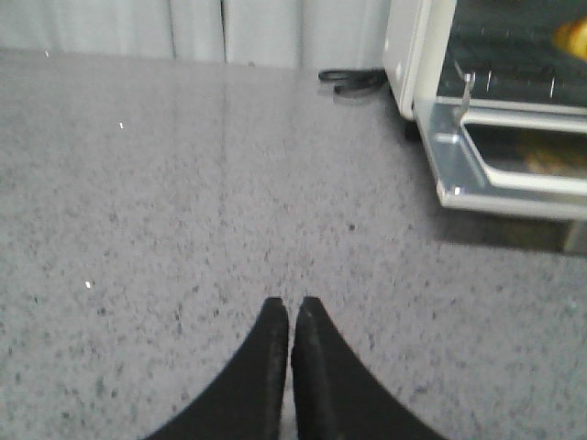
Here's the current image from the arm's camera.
checking depth order, the spot at pixel [81, 18] or the spot at pixel [445, 236] nearer the camera? Return JSON.
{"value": "spot at pixel [445, 236]"}
checking depth order, the spot at pixel [264, 419] or the spot at pixel [102, 231] nearer the camera? Return JSON.
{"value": "spot at pixel [264, 419]"}
checking depth order, the spot at pixel [201, 334] or the spot at pixel [254, 210] nearer the camera? Return JSON.
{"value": "spot at pixel [201, 334]"}
Under 40 cm from the camera, the spot at pixel [93, 402]? Return JSON.
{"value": true}
Give the 3D distance separating the spot at pixel [264, 419] and the spot at pixel [93, 402]. Give it in centimetres. Return JSON.
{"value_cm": 12.7}
